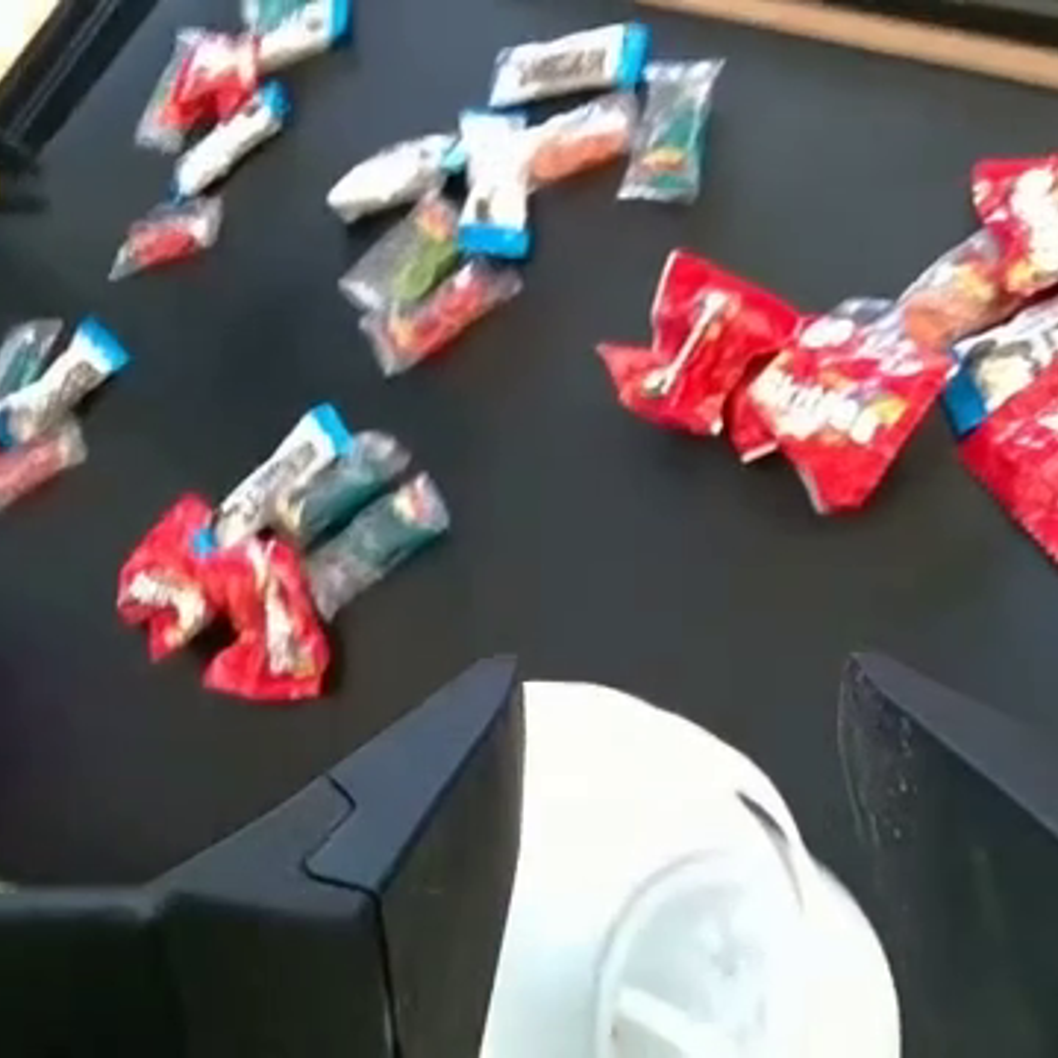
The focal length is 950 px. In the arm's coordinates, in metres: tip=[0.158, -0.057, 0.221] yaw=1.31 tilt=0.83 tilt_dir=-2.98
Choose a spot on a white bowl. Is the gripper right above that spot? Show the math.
White bowl: pixel (659, 912)
Where the gripper would land: (931, 831)
Offset right in the picture ≈ -0.092 m
Offset up in the picture ≈ -0.024 m
Picture right, in the arm's axes = (cos(yaw), sin(yaw)) = (cos(1.31), sin(1.31)) = (0.258, 0.966)
Picture up, in the arm's axes = (-sin(yaw), cos(yaw)) = (-0.966, 0.258)
Move = offset right × picture right + offset up × picture up = -0.092 × (0.258, 0.966) + (-0.024) × (-0.966, 0.258) = (-0.001, -0.095) m
Target = tip + move = (0.158, -0.057) + (-0.001, -0.095) = (0.157, -0.152) m
Distance to move = √((-0.001)² + (-0.095)²) = 0.095 m
Lined up (within 0.02 m)? 0.095 ≥ 0.02, so no
